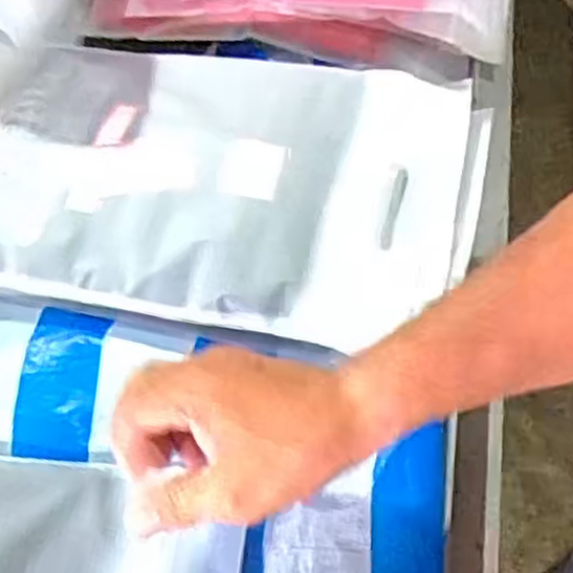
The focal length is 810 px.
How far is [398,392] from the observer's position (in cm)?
38.6

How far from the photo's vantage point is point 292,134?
594mm

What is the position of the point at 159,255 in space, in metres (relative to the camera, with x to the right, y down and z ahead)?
(-0.088, -0.022, 0.560)

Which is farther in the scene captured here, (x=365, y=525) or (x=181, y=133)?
(x=181, y=133)

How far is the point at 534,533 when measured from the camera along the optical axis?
4.404ft

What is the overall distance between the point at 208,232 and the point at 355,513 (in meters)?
0.211

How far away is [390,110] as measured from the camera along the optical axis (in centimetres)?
62.0

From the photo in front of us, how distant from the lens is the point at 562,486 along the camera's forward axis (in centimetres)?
135.0

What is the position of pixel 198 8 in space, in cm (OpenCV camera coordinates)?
(-7.6, -24.1, 69.9)

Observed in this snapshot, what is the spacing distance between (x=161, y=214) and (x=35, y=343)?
0.125 metres

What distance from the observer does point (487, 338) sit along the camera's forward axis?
1.264 ft

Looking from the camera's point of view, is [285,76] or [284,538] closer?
[284,538]

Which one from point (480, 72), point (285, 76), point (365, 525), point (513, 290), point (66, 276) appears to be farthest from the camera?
point (480, 72)

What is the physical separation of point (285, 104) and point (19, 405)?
0.948 ft

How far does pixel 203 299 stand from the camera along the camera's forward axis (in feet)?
1.762

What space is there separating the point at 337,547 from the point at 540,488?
3.257ft

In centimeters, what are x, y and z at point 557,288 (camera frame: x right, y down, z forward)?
(12.6, 0.1, 38.2)

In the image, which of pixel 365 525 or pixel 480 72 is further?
pixel 480 72

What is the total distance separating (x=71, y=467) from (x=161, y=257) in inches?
5.98

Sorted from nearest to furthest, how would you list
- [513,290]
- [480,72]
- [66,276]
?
[513,290], [66,276], [480,72]

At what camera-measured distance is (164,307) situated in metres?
0.549

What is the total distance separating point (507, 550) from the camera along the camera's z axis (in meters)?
1.326

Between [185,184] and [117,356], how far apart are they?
0.132 meters
